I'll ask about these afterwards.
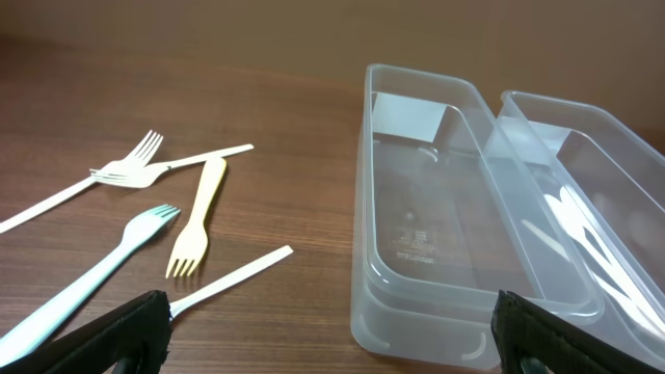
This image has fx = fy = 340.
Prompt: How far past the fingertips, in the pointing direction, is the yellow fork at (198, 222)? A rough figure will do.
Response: 185 mm

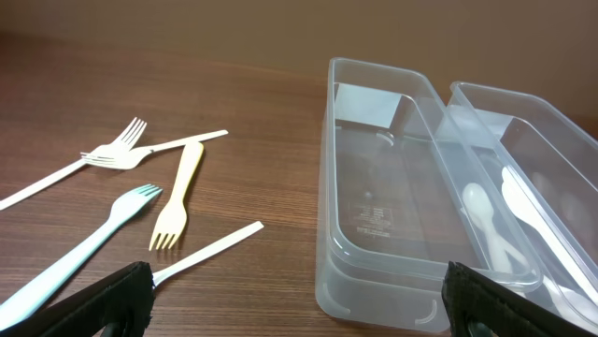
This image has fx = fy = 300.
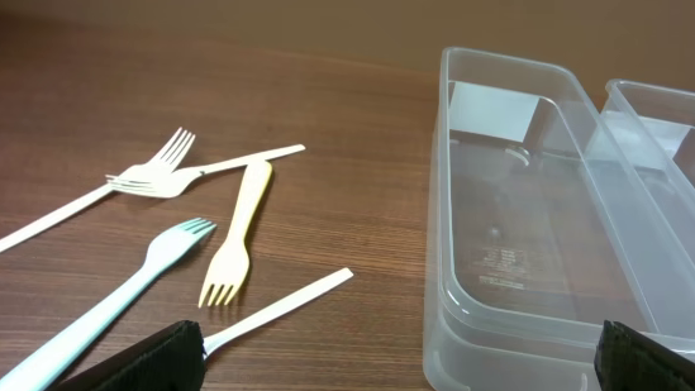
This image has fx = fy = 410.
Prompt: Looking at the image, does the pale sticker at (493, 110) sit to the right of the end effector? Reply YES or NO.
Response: YES

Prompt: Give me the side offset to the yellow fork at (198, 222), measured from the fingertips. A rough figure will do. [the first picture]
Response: 119 mm left

